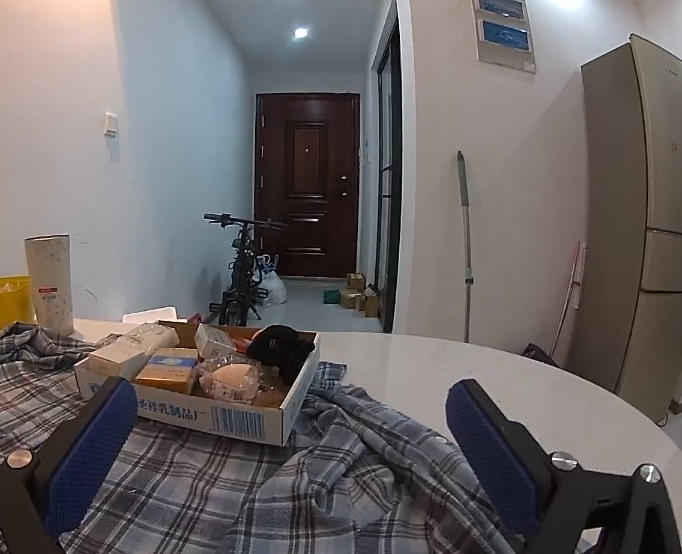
Going by depth from the camera, is the spot at (x=309, y=174) the nearer one relative to the spot at (x=542, y=128)? Write 1 for yes and 0 for no.
0

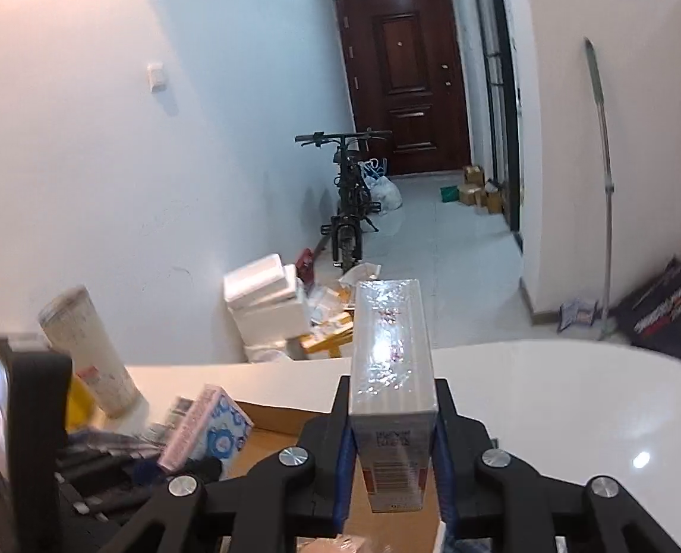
Going by depth from the camera, is the spot at (x=290, y=491) the nearer one relative to the spot at (x=495, y=352)? Write 1 for yes and 0 for no.
1

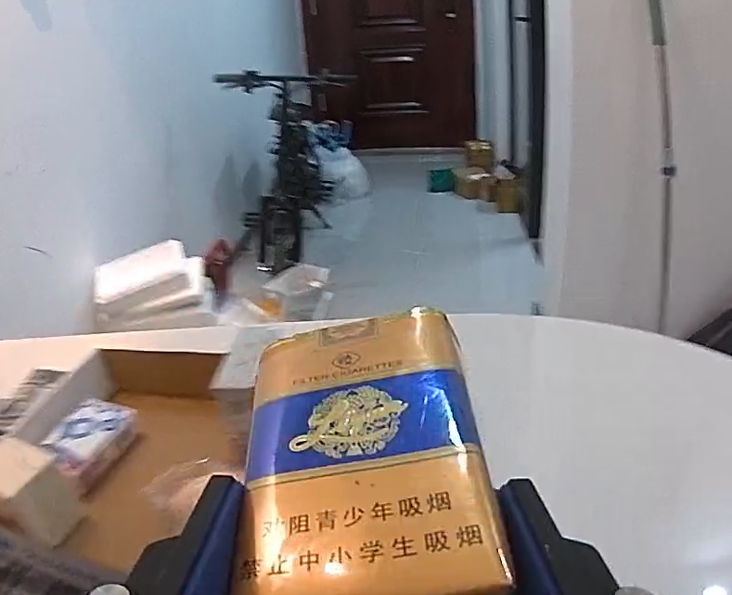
Going by depth from the camera, is the spot at (x=379, y=251) the nearer one relative to the spot at (x=411, y=296)? Write 1 for yes and 0 for no.
0

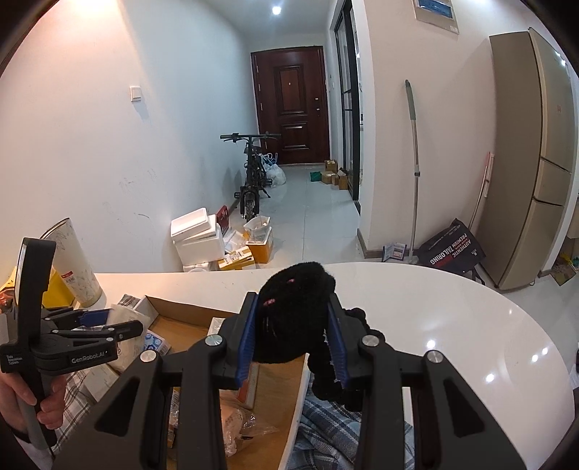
Going by depth from the camera, is the spot at (x=443, y=248) the nearer one relative to the spot at (x=203, y=334)? Write 1 for yes and 0 for no.
0

